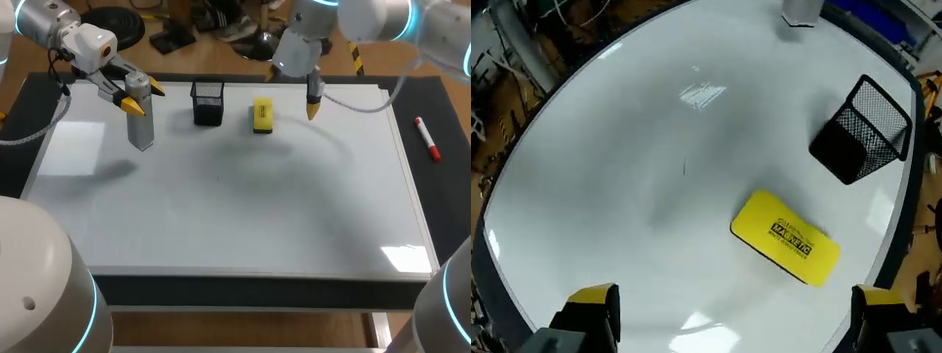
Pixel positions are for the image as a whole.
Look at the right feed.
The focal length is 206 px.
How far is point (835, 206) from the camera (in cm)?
22.5
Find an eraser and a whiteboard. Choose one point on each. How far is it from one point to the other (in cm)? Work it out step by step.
Eraser: at (786, 237), depth: about 18.4 cm
Whiteboard: at (614, 156), depth: about 21.4 cm
Offset in the image plane: about 21.1 cm
Depth offset = 21.4 - 18.4 = 3.0 cm
Distance = sqrt(offset in the image plane^2 + depth offset^2) = sqrt(21.1^2 + 3.0^2) = 21.3 cm
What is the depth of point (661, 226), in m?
0.202
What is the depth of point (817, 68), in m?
0.280
